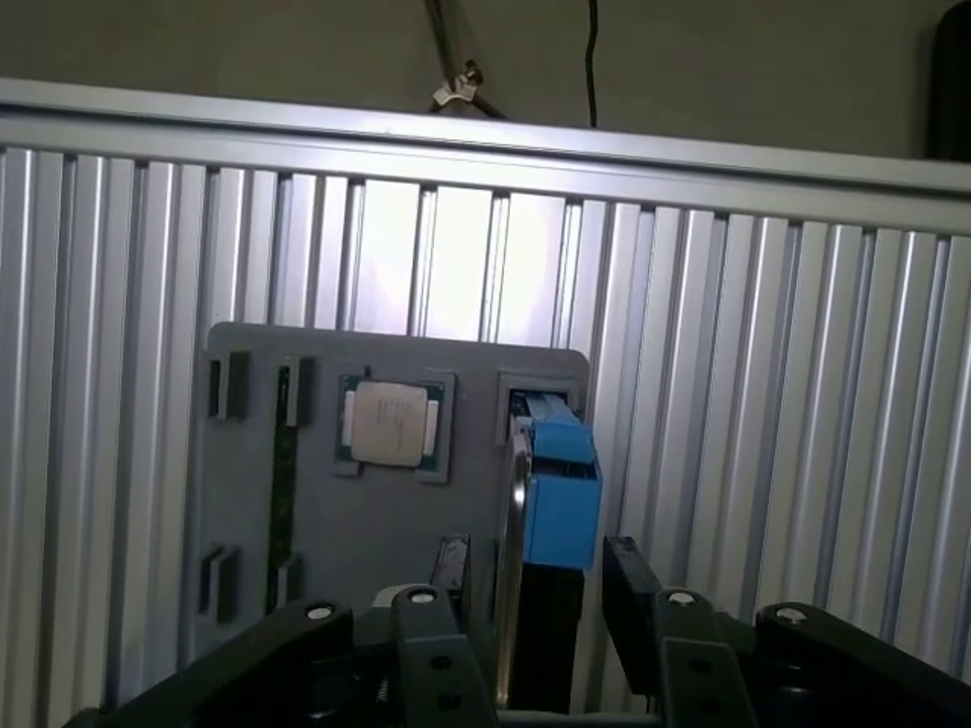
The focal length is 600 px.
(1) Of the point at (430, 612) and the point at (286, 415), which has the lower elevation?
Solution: point at (286, 415)
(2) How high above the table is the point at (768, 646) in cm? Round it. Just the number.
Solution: 22
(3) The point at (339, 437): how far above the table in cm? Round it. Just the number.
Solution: 2
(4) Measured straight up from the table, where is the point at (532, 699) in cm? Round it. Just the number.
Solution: 15
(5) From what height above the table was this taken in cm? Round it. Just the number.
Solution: 32
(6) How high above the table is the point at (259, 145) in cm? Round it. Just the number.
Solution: 0
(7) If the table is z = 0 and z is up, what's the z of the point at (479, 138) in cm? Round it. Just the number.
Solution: 0
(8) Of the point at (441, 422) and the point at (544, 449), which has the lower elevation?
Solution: point at (441, 422)
